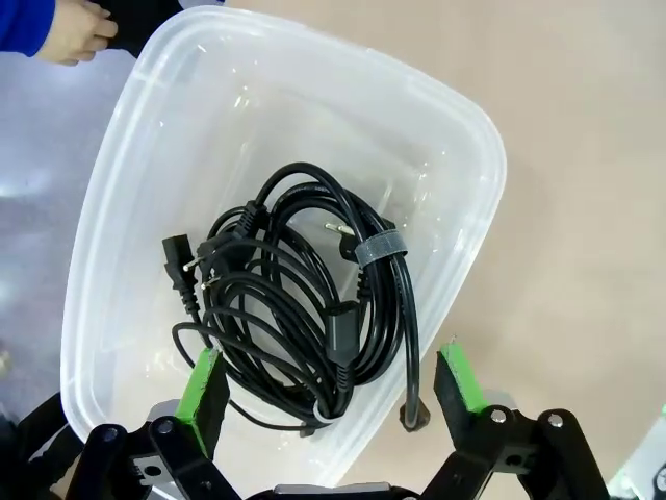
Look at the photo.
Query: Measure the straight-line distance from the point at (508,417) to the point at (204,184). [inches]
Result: around 10 inches
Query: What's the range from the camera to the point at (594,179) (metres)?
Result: around 0.26 metres
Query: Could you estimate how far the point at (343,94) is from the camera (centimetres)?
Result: around 21 centimetres
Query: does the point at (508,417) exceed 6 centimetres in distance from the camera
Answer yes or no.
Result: yes
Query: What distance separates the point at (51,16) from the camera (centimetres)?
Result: around 29 centimetres
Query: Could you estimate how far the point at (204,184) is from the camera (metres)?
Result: around 0.28 metres
